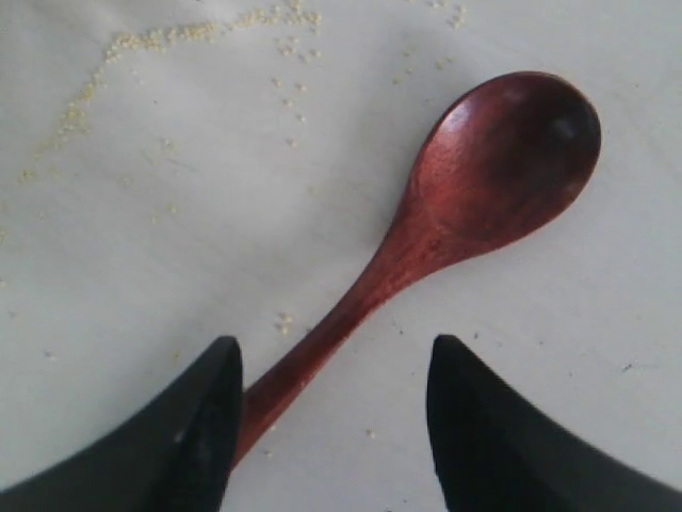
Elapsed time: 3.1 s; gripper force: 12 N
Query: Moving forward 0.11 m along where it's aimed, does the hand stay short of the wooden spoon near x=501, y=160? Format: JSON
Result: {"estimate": false}
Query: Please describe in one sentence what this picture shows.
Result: A reddish-brown spoon lies on a pale surface scattered with small yellowish grains, with two dark gripper fingers visible at the lower edge.
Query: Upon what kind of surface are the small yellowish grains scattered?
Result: On a pale, whitish surface
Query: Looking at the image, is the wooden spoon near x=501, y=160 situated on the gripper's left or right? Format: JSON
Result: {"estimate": "right"}
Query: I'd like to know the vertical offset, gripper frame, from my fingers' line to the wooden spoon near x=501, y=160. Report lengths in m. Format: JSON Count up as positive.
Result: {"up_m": 0.038}
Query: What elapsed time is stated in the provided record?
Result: 3.1 s
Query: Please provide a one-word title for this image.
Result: Spoon
